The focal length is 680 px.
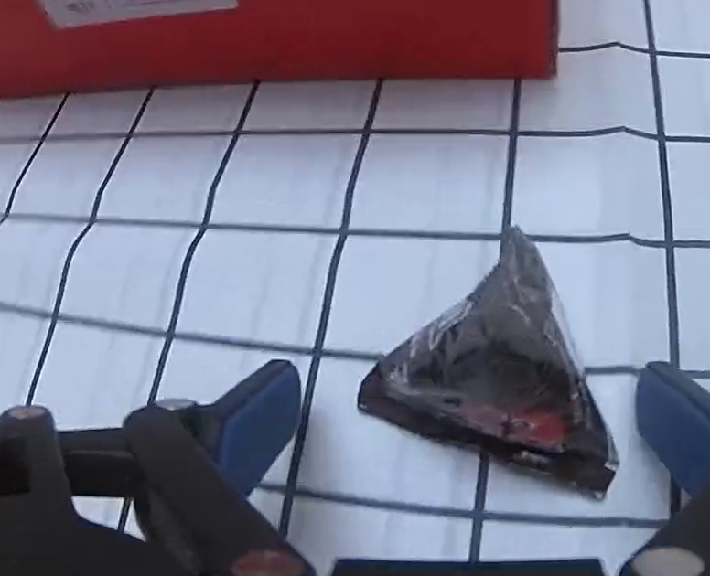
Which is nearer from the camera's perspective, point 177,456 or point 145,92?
point 177,456

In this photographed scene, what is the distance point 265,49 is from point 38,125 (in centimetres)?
11.3

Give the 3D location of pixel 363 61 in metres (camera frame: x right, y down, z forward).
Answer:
(0.002, -0.075, 0.220)

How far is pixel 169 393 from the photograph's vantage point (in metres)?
0.19

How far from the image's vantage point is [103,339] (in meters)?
0.20

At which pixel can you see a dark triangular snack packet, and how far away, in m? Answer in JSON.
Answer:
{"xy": [499, 387], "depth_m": 0.137}

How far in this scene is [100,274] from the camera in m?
0.22

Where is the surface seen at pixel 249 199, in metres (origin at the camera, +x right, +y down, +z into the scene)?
(-0.034, -0.027, 0.215)

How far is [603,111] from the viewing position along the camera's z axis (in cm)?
19.8

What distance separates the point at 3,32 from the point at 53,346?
12.9 centimetres

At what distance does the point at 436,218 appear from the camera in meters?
0.20

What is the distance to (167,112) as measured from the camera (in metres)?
0.24

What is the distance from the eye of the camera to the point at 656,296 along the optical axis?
16.6 cm

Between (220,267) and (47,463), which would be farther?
(220,267)

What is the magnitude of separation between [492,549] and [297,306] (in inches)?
3.34

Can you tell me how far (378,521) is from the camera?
0.16m

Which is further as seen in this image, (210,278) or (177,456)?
(210,278)

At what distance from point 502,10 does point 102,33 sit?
0.474 ft
